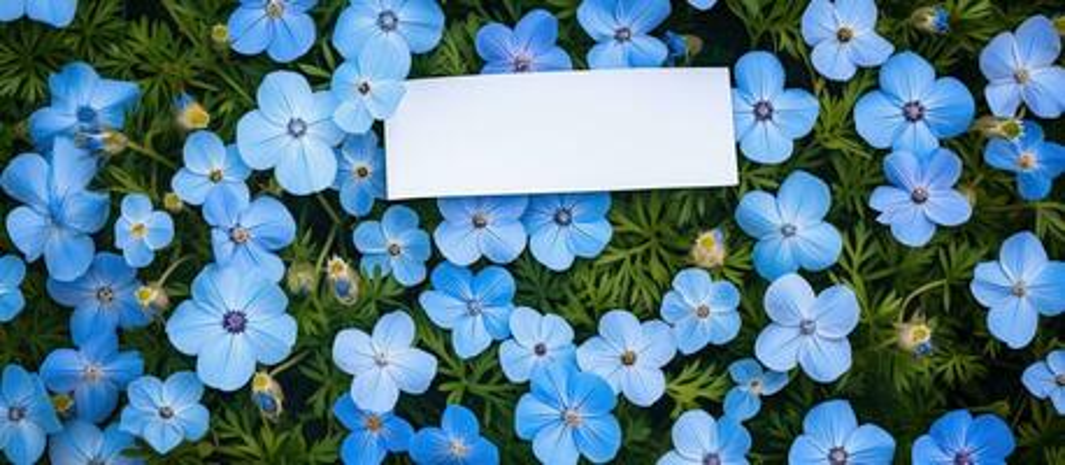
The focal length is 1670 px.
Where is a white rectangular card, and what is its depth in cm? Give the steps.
Position in the image: (563, 133)
Edges: (387, 142), (731, 124)
Apparent span = sqrt((731 - 387)**2 + (142 - 124)**2) = 344 px
Actual span ~ 8.7 cm
Distance from the camera = focal length * actual span / apparent span = 1670 * 8.7 / 344 = 42.2 cm
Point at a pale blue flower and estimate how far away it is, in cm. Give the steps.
Position in the image: (233, 326)
Edges: (187, 354), (282, 294)
Apparent span = sqrt((282 - 187)**2 + (354 - 294)**2) = 112 px
Actual span ~ 2.8 cm
Distance from the camera = focal length * actual span / apparent span = 1670 * 2.8 / 112 = 41.8 cm
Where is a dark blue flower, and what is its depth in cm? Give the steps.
Position in the image: (912, 108)
Edges: (854, 115), (973, 101)
Apparent span = sqrt((973 - 854)**2 + (115 - 101)**2) = 120 px
Actual span ~ 3.1 cm
Distance from the camera = focal length * actual span / apparent span = 1670 * 3.1 / 120 = 43.1 cm
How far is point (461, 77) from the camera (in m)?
0.424
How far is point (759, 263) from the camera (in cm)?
42.3
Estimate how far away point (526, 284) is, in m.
0.429
